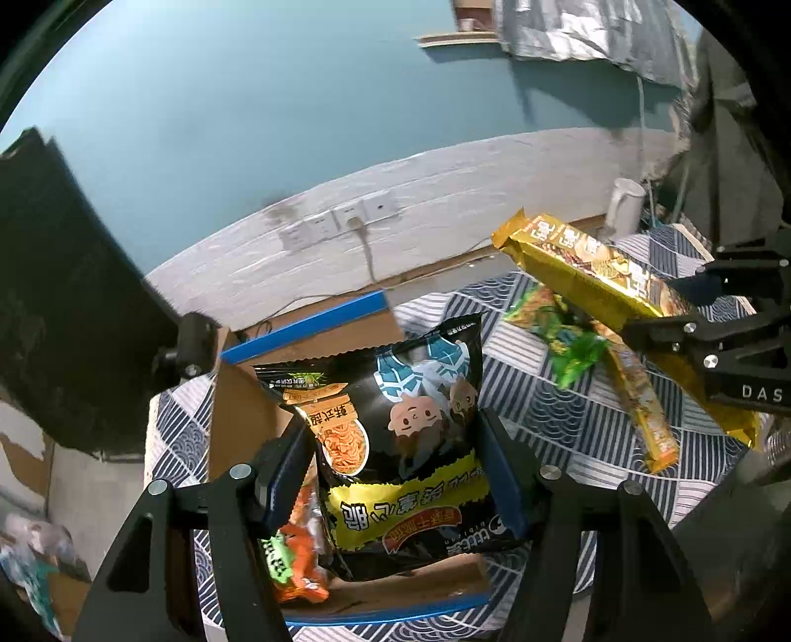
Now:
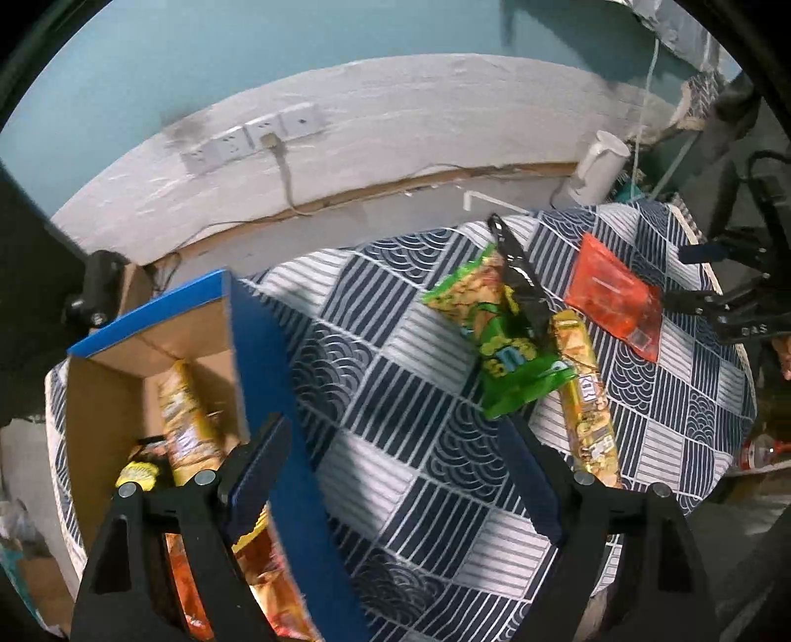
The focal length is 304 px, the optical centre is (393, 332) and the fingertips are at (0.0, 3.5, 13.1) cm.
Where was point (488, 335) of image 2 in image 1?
[550, 324]
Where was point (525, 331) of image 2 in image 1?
[573, 319]
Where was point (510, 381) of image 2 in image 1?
[570, 355]
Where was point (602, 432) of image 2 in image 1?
[644, 387]
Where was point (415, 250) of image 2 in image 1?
[494, 288]
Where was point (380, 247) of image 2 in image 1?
[471, 288]
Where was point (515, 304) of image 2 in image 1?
[564, 305]
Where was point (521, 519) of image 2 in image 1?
[596, 461]
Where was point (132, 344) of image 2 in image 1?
[283, 353]
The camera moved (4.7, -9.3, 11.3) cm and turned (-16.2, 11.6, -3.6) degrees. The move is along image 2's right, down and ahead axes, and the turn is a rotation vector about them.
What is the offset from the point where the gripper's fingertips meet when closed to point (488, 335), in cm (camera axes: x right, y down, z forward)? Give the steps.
In image 1: (550, 324)
Lens distortion: small
Corrected for the turn = (550, 324) rotated by (16.2, -11.6, 3.6) degrees = (486, 247)
Disparity in y = 247 - 335 = -88 px
Pixels from centre = 247 - 332 = -85 px
Depth = (focal length * move down - pixels from centre * move ahead) / disparity = (304 * (-9.3) - (-85) * 11.3) / (-88) = (-2827.2 - (-960.5)) / (-88) = -1866.7 / (-88) = 21.2 cm
Right of the camera ≈ 6.9 cm
Down from the camera ≈ 0.2 cm
Offset = (right, down, depth) - fingertips = (6.9, 0.2, 21.2) - (0.0, 3.5, 13.1) = (6.9, -3.3, 8.1) cm
Between the fingers? no
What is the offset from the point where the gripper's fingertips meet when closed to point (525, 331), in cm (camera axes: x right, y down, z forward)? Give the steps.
In image 1: (573, 319)
Lens distortion: large, but it mostly cancels out here
Corrected for the turn = (573, 319) rotated by (16.2, -11.6, 3.6) degrees = (507, 244)
Disparity in y = 244 - 331 = -87 px
Pixels from centre = 244 - 332 = -88 px
Depth = (focal length * move down - pixels from centre * move ahead) / disparity = (304 * (-9.3) - (-88) * 11.3) / (-87) = (-2827.2 - (-994.4)) / (-87) = -1832.8 / (-87) = 21.1 cm
Right of the camera ≈ 9.8 cm
Down from the camera ≈ -0.1 cm
Offset = (right, down, depth) - fingertips = (9.8, -0.1, 21.1) - (0.0, 3.5, 13.1) = (9.8, -3.6, 8.0) cm
Between the fingers? no
